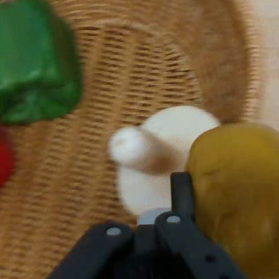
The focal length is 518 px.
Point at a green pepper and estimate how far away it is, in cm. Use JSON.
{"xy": [25, 59], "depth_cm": 33.9}
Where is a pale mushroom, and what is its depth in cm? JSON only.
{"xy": [159, 154], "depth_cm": 28.9}
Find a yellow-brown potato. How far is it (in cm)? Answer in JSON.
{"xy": [255, 197], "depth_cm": 17.0}
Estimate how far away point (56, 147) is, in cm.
38.6
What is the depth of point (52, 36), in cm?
34.9
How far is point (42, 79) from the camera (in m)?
0.340
